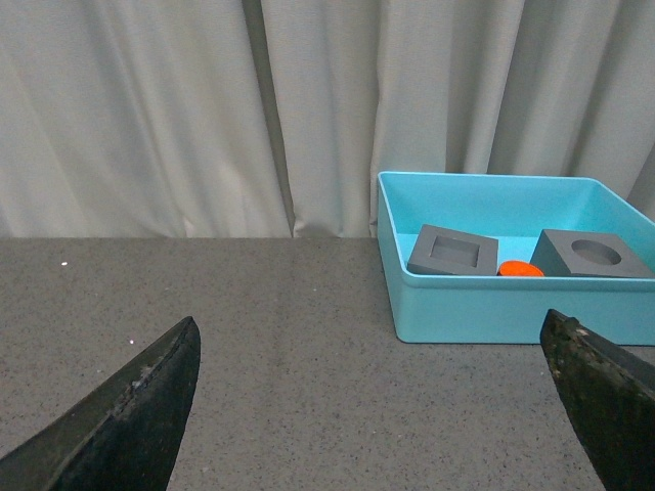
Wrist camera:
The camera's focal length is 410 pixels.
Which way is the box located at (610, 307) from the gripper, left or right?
Looks like right.
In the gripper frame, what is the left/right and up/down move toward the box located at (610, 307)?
It's 28.1 cm to the right and 19.1 cm down.
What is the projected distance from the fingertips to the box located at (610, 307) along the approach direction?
The box located at (610, 307): 25.2 cm.
